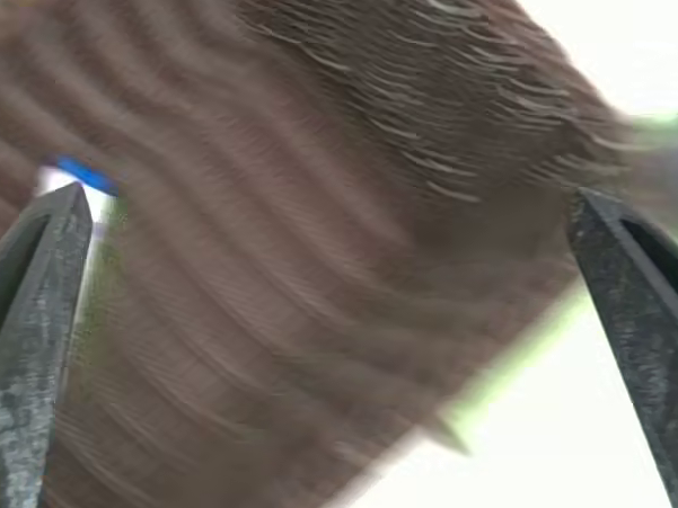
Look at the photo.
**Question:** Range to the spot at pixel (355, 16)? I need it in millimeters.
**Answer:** I'd say 291 mm.

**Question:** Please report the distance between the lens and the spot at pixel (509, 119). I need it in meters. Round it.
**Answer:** 0.27 m from the camera.

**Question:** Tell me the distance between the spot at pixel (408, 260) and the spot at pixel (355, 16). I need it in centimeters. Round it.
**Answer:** That's roughly 10 cm.

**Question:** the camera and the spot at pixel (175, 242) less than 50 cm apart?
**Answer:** Yes

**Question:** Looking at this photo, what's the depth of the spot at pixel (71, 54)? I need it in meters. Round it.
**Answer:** 0.27 m, roughly.

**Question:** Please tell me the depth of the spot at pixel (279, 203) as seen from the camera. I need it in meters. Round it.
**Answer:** About 0.32 m from the camera.

